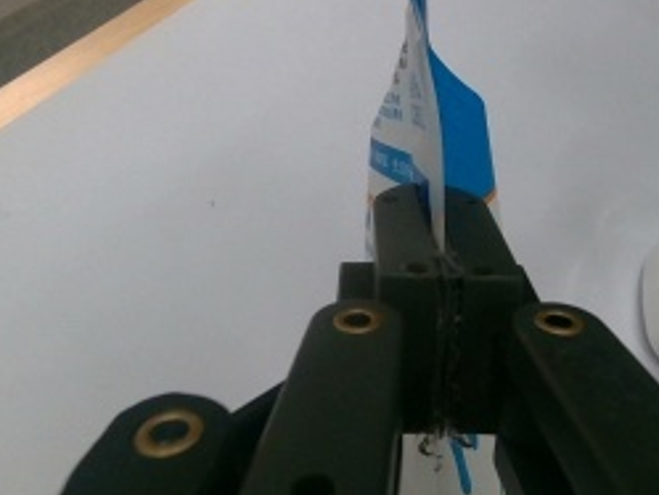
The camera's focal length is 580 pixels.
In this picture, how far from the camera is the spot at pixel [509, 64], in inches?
13.7 inches

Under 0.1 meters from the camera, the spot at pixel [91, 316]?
no

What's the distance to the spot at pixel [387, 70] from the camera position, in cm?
34.9 centimeters

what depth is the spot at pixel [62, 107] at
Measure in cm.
34.2 centimeters

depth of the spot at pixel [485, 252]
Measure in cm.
9.3 centimeters

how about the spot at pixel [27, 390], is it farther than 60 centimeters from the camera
no

